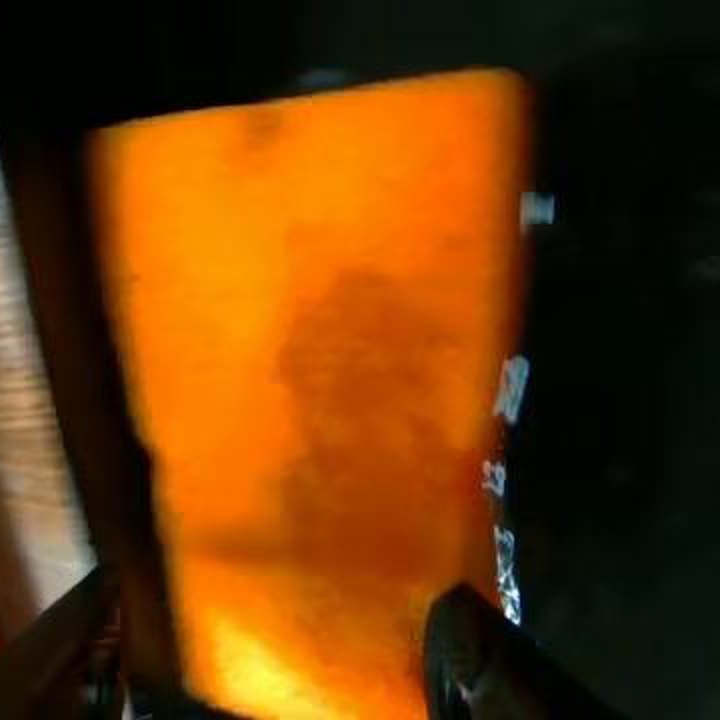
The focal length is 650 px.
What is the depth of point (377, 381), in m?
0.081
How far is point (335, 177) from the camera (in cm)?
7.8
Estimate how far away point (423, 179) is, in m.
0.075
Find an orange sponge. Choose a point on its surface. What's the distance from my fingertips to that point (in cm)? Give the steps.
Where the fingertips would meet: at (272, 596), depth ≈ 9.5 cm
Orange sponge: at (321, 343), depth ≈ 8.2 cm
Forward = object depth - fingertip depth = 8.2 - 9.5 = -1.3 cm
Right of the fingertips ≈ 0.6 cm
Down from the fingertips ≈ -3.7 cm
Straight-line distance = √(forward² + right² + down²) = √((-1.3)² + 0.6² + (-3.7)²) = 4.0 cm
